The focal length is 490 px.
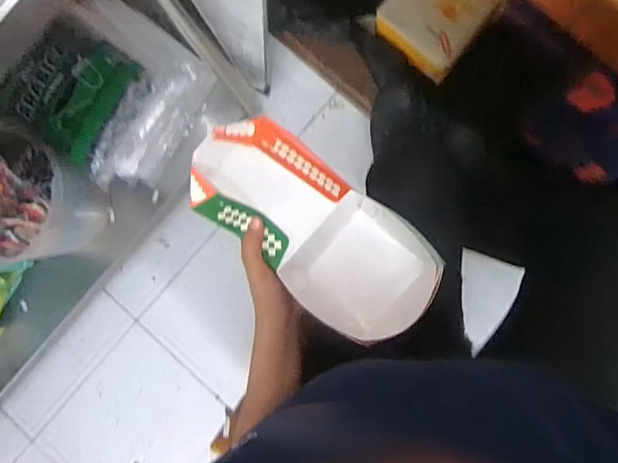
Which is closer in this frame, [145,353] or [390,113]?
[390,113]

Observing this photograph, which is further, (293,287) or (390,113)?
(390,113)

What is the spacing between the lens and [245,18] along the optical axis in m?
0.974

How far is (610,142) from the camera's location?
82.5cm

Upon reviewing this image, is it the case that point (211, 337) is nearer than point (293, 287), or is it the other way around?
point (293, 287)

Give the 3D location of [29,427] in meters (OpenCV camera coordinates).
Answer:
(-0.711, 0.499, 1.262)

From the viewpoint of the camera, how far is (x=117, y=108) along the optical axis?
794 millimetres

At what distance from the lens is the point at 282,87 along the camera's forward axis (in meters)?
1.275

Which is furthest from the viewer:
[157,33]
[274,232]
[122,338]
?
[122,338]

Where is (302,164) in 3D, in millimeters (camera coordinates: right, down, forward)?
(-6, -60, 440)

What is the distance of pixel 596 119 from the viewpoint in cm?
84.9

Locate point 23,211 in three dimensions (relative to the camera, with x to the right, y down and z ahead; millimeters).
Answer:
(-502, -34, 869)

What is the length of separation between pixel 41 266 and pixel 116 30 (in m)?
0.548

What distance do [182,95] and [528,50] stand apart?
65.4 centimetres

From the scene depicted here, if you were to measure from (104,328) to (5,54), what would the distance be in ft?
3.214

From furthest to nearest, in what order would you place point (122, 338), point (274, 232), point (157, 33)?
point (122, 338), point (157, 33), point (274, 232)

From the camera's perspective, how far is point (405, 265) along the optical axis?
496 millimetres

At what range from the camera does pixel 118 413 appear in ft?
4.156

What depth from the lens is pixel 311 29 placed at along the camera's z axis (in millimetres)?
1088

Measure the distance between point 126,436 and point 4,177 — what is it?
0.767 meters

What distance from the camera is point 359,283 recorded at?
1.681 feet

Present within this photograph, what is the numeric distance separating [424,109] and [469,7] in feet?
0.693

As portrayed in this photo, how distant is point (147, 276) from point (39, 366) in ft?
1.139
